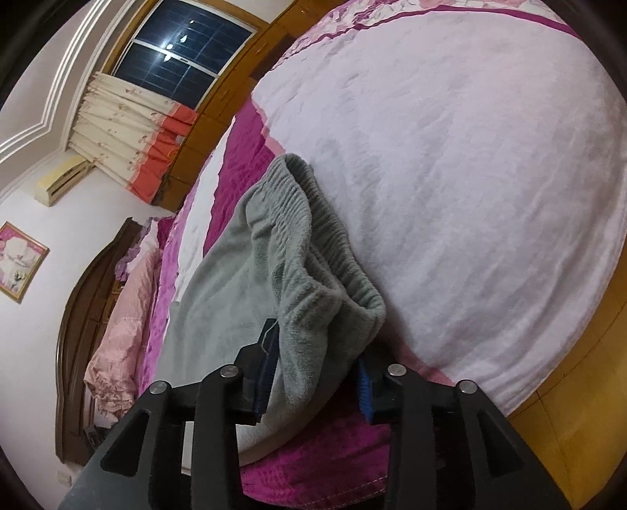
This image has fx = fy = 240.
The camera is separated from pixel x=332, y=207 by 12 cm.
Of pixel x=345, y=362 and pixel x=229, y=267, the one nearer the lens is pixel x=345, y=362.
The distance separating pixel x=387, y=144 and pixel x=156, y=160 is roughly 290 cm.
